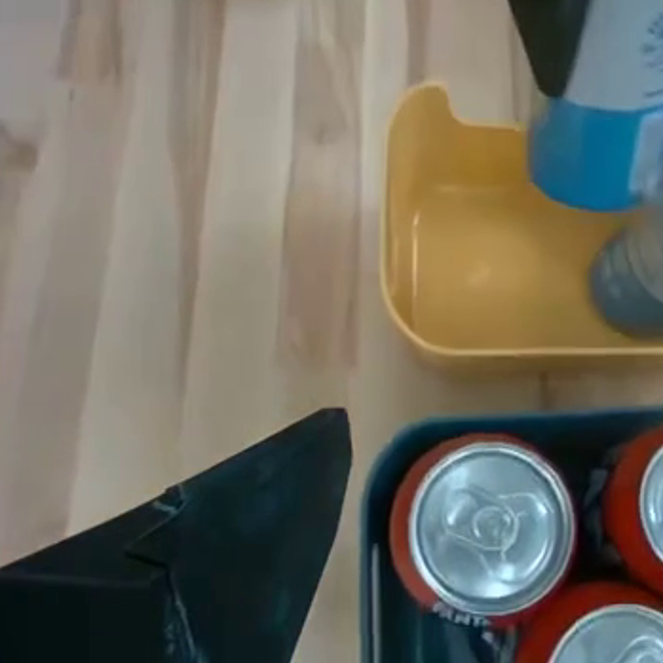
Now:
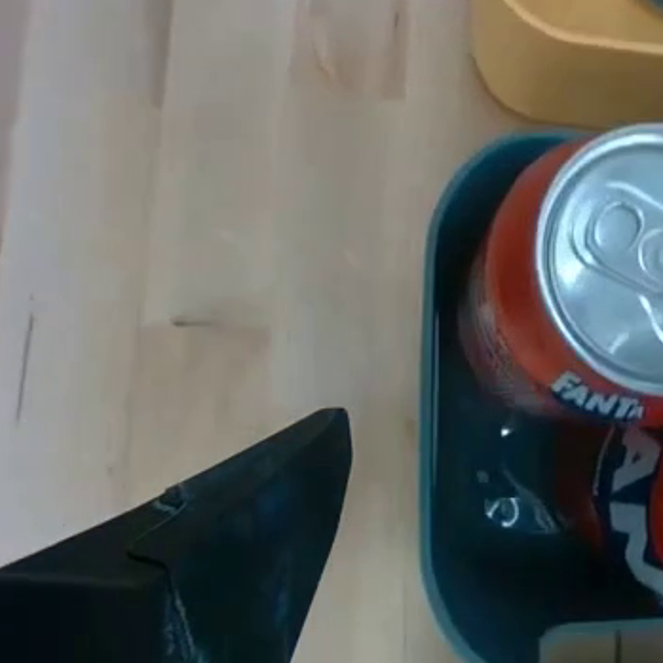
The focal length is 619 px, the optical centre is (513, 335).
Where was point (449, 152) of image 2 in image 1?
[392, 402]
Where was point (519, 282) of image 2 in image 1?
[404, 549]
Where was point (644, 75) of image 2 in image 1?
[511, 359]
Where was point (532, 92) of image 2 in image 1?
[444, 364]
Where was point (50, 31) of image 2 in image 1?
[108, 351]
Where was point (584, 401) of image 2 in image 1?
[452, 618]
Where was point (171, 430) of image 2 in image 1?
hidden
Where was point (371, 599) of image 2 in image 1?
out of view
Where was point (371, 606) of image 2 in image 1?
out of view
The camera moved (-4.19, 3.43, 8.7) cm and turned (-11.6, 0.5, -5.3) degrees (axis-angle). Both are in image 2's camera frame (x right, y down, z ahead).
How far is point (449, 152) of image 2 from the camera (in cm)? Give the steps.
Match in image 1: (392, 402)
Lens distortion: small
With the camera's turn undone = (392, 402) rotated by (11.6, -0.5, 5.3) degrees = (386, 265)
Disparity in y = 265 - 152 = 113 px
Pixels from centre = 265 - 335 = -70 px
Depth = (focal length * move down - pixels from centre * move ahead) / disparity = (619 * 3.43 - (-70) * 8.7) / 113 = (2123.17 - (-609)) / 113 = 2732.17 / 113 = 24.2 cm
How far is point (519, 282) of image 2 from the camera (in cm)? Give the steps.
Match in image 1: (404, 549)
Lens distortion: small
With the camera's turn undone = (404, 549) rotated by (11.6, -0.5, 5.3) degrees = (391, 406)
Disparity in x = 391 - 519 = -128 px
Pixels from centre = 391 - 513 = -122 px
Depth = (focal length * move right - pixels from centre * move ahead) / disparity = (619 * (-4.19) - (-122) * 8.7) / (-128) = (-2593.61 - (-1061.4)) / (-128) = -1532.21 / (-128) = 12.0 cm
